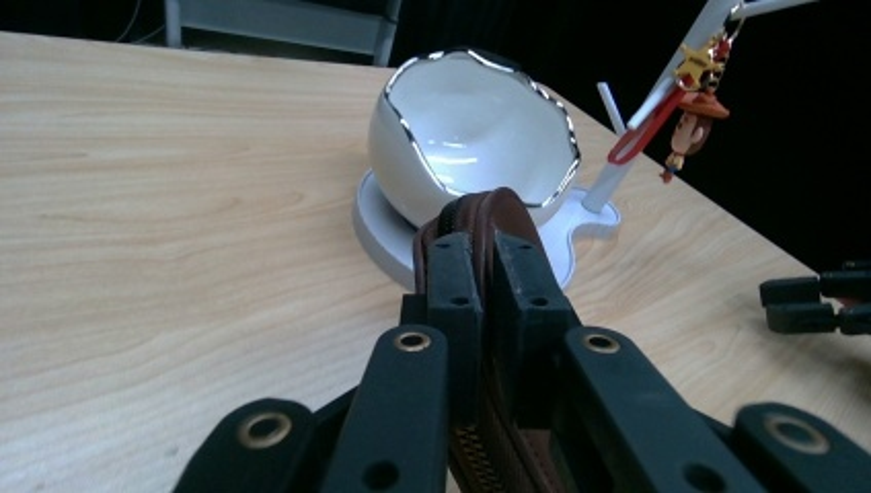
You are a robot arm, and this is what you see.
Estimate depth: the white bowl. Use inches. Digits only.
13.2

